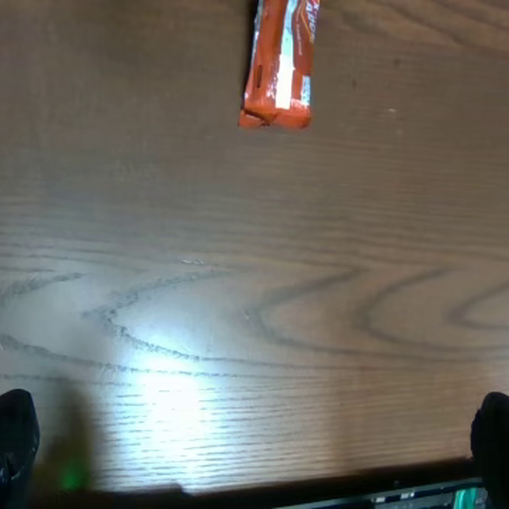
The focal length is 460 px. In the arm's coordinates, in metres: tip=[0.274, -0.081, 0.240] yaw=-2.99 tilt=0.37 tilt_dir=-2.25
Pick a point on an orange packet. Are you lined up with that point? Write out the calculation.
Orange packet: pixel (279, 85)
Going straight down, the gripper lands at: (154, 230)
Error right in the image ≈ 0.082 m
Error up in the image ≈ 0.100 m
Image right, in the arm's axes = (cos(yaw), sin(yaw)) = (cos(-2.99), sin(-2.99)) = (-0.989, -0.151)
Image up, in the arm's axes = (-sin(yaw), cos(yaw)) = (0.151, -0.989)
Move = error right × image right + error up × image up = 0.082 × (-0.989, -0.151) + 0.100 × (0.151, -0.989) = (-0.066, -0.111) m
Goal = tip + move = (0.274, -0.081) + (-0.066, -0.111) = (0.208, -0.192) m
Distance to move = √((-0.066)² + (-0.111)²) = 0.129 m
Lined up (within 0.02 m)? 0.129 ≥ 0.02, so no
